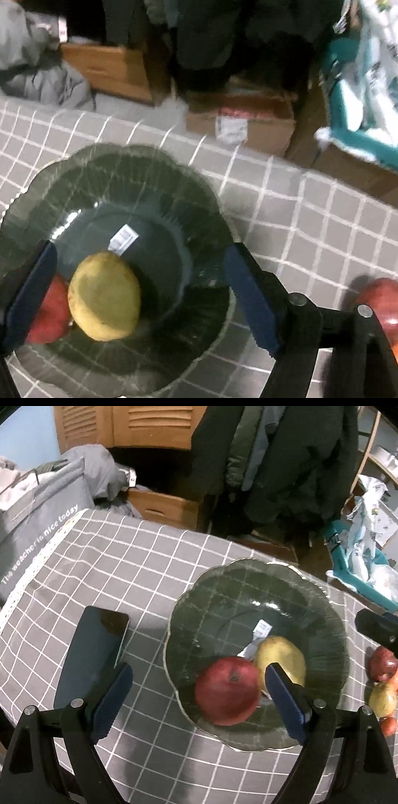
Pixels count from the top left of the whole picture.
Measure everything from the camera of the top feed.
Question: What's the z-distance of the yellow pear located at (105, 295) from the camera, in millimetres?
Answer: The camera is 183 millimetres from the yellow pear located at (105, 295).

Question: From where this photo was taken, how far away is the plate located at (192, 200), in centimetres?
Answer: Estimated at 24.1 centimetres.

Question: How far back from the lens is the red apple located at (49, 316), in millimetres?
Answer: About 181 millimetres.

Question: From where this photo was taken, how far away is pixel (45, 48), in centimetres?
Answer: Looks like 57.9 centimetres.

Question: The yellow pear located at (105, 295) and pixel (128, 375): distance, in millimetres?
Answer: That's roughly 94 millimetres.

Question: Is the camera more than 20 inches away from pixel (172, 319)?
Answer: no

